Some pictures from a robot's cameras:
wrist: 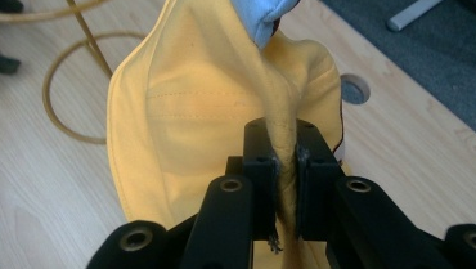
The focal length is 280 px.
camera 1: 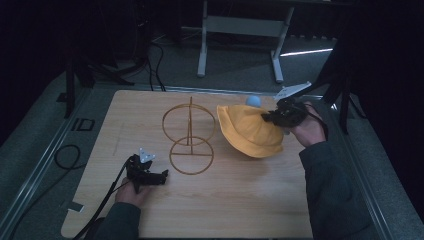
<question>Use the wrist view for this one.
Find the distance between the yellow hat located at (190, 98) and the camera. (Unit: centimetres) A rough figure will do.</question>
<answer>The yellow hat located at (190, 98) appears at a camera distance of 14 centimetres.</answer>
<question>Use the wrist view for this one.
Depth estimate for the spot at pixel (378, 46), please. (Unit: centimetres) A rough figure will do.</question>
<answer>The distance from the camera to the spot at pixel (378, 46) is 118 centimetres.</answer>
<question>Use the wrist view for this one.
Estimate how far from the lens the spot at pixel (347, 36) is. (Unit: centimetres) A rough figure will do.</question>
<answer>The z-distance from the camera to the spot at pixel (347, 36) is 41 centimetres.</answer>
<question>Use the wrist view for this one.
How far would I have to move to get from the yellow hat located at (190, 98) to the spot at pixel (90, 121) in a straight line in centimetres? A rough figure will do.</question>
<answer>distance from the yellow hat located at (190, 98) to the spot at pixel (90, 121) is roughly 24 centimetres</answer>
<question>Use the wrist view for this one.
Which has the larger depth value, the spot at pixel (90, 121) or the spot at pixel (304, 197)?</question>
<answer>Looking at the spot at pixel (90, 121) and the spot at pixel (304, 197), the one further back is the spot at pixel (90, 121).</answer>
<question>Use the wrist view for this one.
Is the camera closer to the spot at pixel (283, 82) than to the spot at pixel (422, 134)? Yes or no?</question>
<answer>Yes.</answer>
